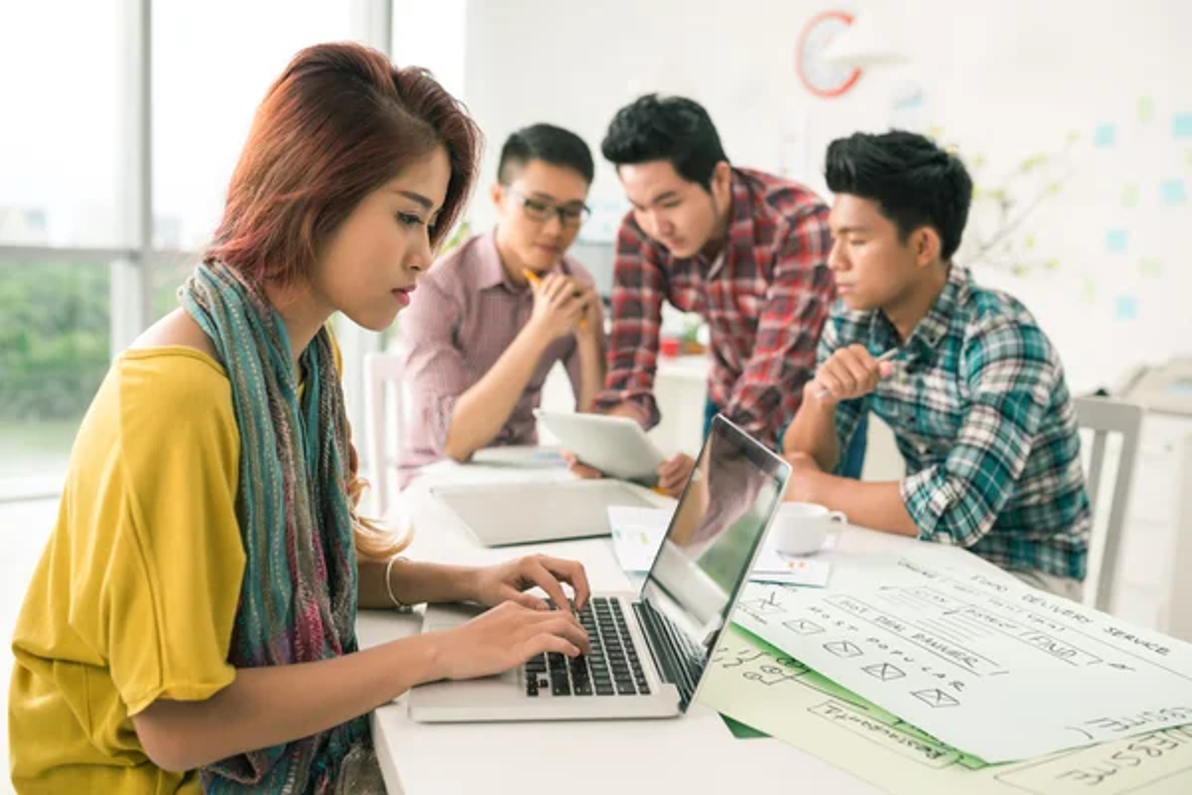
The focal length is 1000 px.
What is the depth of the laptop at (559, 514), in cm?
154.5
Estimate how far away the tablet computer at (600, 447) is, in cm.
169.1
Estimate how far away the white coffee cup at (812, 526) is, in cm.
130.7
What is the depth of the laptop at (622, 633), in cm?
94.8
